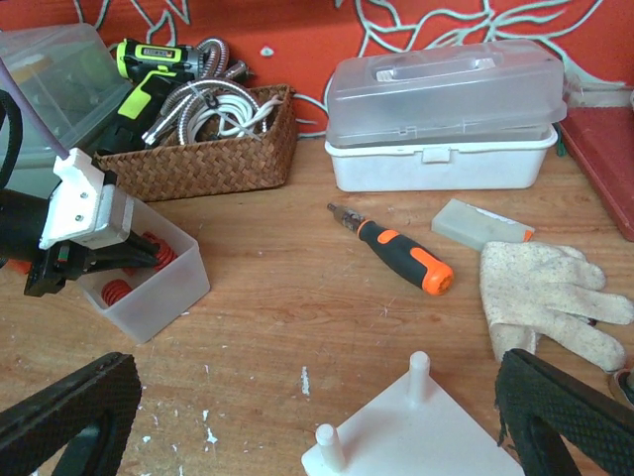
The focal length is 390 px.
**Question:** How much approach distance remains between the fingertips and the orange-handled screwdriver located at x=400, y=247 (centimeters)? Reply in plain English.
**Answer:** Along the gripper's pointing direction, the orange-handled screwdriver located at x=400, y=247 lies ahead of the fingertips by 27.6 cm.

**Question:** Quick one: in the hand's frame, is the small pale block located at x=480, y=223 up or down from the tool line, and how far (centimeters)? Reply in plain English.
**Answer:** In gripper coordinates, the vertical correction needed to align with the small pale block located at x=480, y=223 is 10.6 cm down.

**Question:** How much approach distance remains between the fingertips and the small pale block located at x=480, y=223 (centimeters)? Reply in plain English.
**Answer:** The small pale block located at x=480, y=223 lies ahead of the gripper tips, along the gripper axis, by 31.6 cm.

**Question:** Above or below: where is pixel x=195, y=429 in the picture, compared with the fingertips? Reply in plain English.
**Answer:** Pixel x=195, y=429 appears below the fingertips in the picture.

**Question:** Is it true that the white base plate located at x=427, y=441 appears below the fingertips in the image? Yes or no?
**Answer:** Yes.

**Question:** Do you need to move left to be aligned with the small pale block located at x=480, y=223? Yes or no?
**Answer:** no

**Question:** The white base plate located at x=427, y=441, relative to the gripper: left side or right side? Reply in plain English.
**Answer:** The white base plate located at x=427, y=441 is positioned to the gripper's right.

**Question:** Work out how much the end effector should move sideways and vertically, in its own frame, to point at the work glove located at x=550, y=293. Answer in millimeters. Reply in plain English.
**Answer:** To center the work glove located at x=550, y=293 on the tool axis, the gripper moves 208 mm to the right and 128 mm down.

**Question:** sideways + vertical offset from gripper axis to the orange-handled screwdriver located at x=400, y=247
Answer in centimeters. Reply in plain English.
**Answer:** In the tool frame, pointing the fingers straight at the orange-handled screwdriver located at x=400, y=247 calls for a shift of 8.2 cm to the right and 11.5 cm down.

